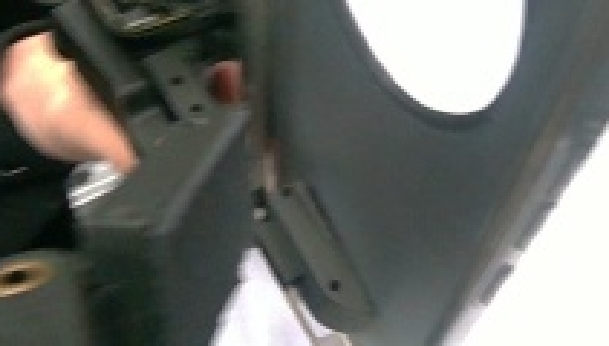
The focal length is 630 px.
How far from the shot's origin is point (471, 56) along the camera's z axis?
335 millimetres

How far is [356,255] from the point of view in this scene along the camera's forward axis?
16.9 cm

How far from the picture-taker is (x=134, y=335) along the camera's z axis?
0.261ft

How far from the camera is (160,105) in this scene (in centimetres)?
18.2

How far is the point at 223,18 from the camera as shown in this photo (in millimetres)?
194

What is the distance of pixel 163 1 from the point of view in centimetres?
18.8

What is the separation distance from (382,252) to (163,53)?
0.290 feet

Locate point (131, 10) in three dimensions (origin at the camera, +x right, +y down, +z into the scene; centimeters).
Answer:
(-4.9, -4.7, 18.6)

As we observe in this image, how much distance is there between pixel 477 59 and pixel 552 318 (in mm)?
154

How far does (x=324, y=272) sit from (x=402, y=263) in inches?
1.10

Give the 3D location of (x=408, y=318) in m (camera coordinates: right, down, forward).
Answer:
(0.025, 0.035, 0.152)

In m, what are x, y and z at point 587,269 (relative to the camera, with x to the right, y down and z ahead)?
(0.112, 0.039, 0.239)

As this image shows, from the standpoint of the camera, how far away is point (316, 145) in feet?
0.56

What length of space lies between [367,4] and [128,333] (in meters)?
0.35

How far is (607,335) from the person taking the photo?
0.22 m

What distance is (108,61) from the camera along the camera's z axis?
0.585 ft

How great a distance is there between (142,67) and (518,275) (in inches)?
6.43

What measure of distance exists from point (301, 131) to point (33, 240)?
157mm

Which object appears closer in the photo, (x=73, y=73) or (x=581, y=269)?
(x=73, y=73)
